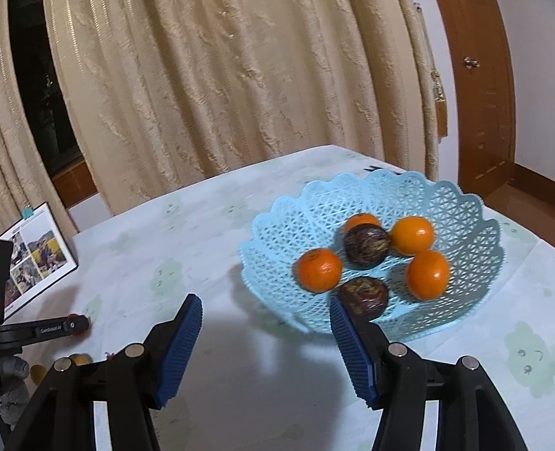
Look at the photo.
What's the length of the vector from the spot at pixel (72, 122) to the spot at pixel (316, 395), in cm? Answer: 73.7 cm.
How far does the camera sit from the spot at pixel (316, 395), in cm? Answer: 14.1 cm.
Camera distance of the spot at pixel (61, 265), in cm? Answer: 35.8 cm.
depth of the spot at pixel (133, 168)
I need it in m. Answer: 0.655 m.
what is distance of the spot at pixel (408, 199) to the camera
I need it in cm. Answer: 25.4 cm.
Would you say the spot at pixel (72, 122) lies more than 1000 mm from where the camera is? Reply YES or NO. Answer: NO.
